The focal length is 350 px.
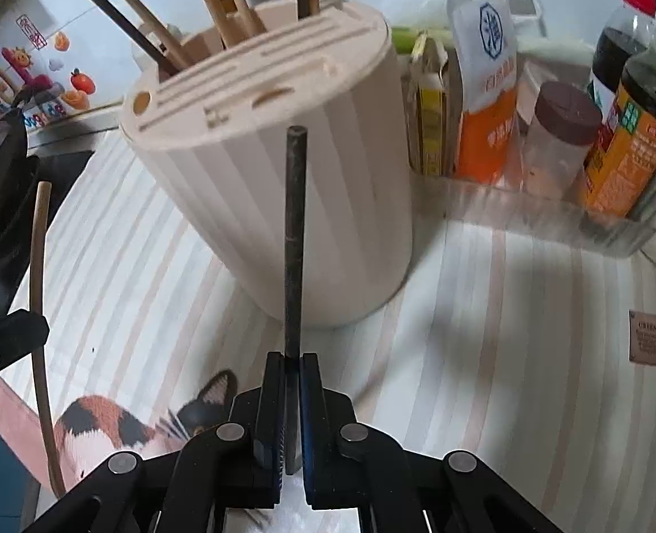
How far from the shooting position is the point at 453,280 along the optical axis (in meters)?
0.308

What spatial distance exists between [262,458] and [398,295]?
254 mm

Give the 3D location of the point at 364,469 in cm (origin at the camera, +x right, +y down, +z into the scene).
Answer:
(0.9, 4.4, 6.6)

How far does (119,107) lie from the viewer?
501mm

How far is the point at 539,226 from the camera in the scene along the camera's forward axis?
0.980 feet

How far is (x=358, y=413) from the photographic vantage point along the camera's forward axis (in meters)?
0.270

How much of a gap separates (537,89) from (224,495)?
345mm

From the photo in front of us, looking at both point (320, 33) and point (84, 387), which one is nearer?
point (320, 33)

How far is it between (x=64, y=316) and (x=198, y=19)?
43.2 cm

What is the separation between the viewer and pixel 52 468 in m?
0.130

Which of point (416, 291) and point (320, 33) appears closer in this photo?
point (320, 33)

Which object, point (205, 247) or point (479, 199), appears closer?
point (479, 199)

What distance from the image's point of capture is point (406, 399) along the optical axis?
26.8cm

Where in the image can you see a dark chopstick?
[295,229]

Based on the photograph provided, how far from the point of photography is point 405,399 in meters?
0.269

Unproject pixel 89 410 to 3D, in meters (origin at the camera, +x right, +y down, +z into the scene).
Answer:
(-0.271, 0.167, 0.306)

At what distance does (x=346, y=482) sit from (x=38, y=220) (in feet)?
0.612

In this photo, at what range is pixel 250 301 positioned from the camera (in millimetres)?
333
